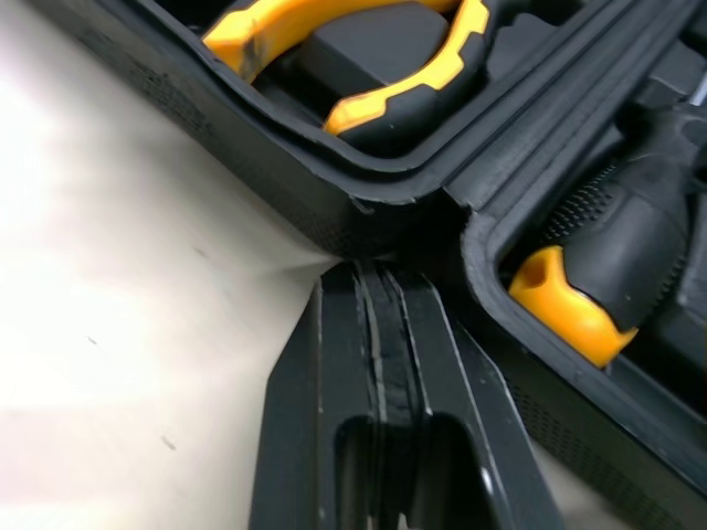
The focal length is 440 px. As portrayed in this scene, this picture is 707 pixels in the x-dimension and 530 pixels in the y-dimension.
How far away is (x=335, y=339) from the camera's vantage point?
0.204 feet

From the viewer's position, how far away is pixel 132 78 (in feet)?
0.374

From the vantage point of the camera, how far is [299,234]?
104 mm

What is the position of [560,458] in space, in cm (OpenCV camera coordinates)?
(4.0, 3.8, 8.4)

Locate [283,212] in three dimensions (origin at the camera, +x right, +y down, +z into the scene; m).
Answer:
(-0.017, -0.012, 0.101)

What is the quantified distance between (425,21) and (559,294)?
3.09 inches

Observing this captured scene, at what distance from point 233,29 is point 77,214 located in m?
0.054

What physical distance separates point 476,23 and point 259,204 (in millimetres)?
70

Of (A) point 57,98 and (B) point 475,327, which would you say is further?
(A) point 57,98

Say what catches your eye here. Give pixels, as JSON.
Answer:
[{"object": "hinge notch", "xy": [435, 234]}]

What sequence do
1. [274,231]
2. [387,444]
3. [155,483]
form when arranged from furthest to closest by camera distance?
[274,231], [155,483], [387,444]

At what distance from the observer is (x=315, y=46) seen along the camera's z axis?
0.106 meters

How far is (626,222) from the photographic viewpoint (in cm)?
9.0

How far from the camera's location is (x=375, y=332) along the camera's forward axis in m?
0.063

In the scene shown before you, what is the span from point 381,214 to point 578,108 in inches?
2.22

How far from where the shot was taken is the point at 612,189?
0.095m

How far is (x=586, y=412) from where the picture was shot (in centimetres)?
6.5

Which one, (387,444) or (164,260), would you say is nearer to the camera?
(387,444)
